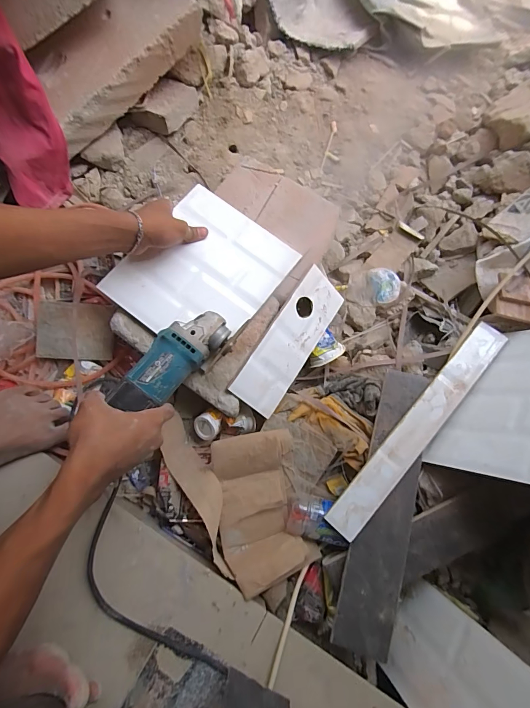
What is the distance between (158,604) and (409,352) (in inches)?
21.25

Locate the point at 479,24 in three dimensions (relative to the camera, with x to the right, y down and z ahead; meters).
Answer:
(0.523, -0.800, 0.853)

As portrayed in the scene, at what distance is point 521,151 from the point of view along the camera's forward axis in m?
0.650

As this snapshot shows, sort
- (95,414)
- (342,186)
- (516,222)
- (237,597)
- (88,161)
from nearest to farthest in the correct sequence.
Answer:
(95,414) → (237,597) → (516,222) → (88,161) → (342,186)

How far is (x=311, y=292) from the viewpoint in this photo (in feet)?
1.913

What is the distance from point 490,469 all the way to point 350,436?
0.189 meters

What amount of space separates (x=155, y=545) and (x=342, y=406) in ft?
1.132

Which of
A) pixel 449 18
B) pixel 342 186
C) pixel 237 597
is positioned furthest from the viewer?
pixel 449 18

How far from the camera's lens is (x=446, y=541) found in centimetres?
50.4

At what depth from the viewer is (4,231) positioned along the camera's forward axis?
39.4 centimetres

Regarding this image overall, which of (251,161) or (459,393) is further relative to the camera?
(251,161)

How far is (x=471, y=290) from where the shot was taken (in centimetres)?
63.0

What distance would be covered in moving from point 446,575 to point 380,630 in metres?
0.141

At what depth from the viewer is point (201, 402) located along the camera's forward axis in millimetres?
596

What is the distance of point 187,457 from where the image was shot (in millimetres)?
569

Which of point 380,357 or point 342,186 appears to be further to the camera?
point 342,186

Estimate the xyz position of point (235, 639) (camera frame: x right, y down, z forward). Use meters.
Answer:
(-0.039, 0.374, 0.459)

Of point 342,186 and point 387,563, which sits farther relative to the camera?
point 342,186

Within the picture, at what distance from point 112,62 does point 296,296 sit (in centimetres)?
48.2

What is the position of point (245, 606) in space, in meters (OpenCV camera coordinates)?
(-0.026, 0.340, 0.472)

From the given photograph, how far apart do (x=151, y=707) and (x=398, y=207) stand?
0.886 metres

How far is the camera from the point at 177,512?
0.534 meters

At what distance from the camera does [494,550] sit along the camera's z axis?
0.508 metres
